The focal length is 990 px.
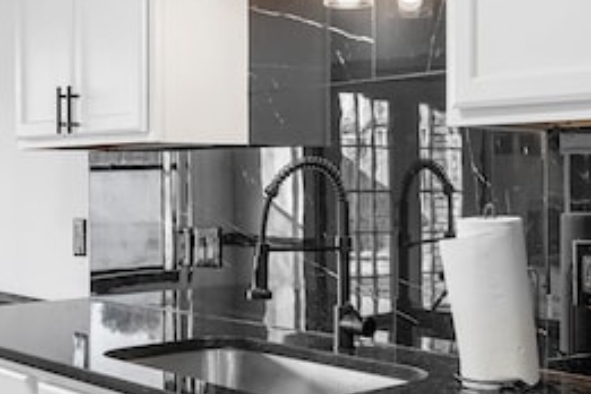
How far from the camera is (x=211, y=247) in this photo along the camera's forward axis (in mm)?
2854

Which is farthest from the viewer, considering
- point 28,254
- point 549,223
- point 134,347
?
point 28,254

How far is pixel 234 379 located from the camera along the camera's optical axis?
8.15 ft

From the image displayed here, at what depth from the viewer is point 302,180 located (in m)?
2.55

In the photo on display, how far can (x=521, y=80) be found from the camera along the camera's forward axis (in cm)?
160

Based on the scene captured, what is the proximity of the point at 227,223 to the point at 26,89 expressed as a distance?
766mm

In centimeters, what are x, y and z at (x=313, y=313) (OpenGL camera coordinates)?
(5, -30, -251)

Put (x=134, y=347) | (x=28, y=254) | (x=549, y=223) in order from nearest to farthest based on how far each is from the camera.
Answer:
(x=549, y=223), (x=134, y=347), (x=28, y=254)

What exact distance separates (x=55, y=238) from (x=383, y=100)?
5.75 ft

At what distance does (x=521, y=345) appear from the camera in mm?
1774

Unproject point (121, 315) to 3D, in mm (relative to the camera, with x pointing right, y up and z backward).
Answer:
(-498, -340, -2822)

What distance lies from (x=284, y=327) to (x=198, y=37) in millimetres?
783

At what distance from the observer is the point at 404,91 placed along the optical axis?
2279 millimetres

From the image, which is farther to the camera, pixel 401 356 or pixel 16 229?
pixel 16 229

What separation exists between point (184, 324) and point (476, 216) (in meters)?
0.95

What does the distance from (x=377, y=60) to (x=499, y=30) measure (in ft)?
2.37

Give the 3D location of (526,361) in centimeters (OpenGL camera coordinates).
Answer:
(41, -30, -178)

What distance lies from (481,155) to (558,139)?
0.65 ft

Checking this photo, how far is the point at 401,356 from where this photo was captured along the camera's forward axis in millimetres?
2164

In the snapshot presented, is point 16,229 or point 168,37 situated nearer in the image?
point 168,37

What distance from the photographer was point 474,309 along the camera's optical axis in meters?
1.76

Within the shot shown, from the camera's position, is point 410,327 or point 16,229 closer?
point 410,327

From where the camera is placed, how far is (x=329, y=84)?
247 centimetres
